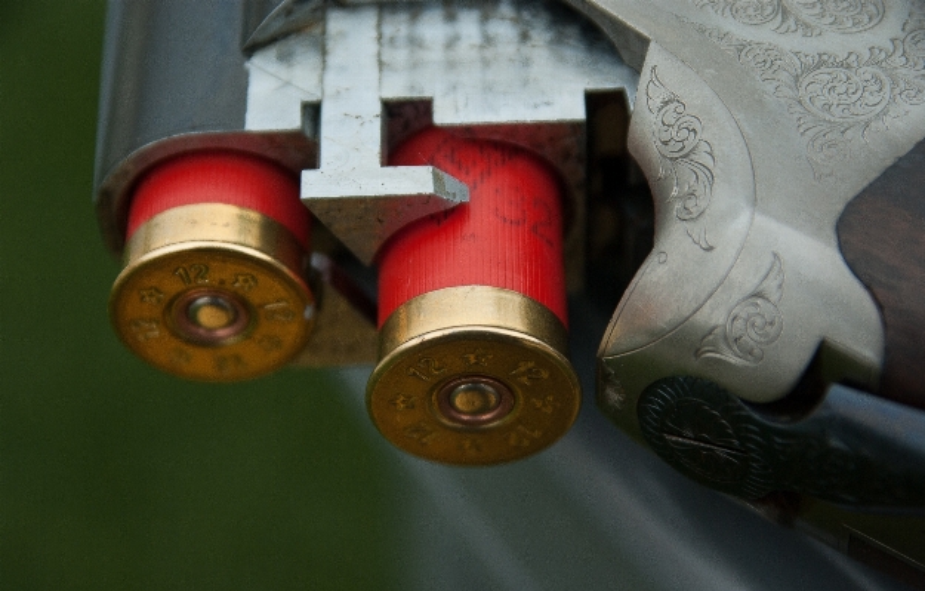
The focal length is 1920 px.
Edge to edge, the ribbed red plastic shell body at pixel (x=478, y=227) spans 0.021 metres.
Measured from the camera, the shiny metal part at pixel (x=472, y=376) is 0.206 metres away.
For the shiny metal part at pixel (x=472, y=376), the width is 0.022 metres.
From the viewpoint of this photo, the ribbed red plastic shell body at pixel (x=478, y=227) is 0.209 metres away.
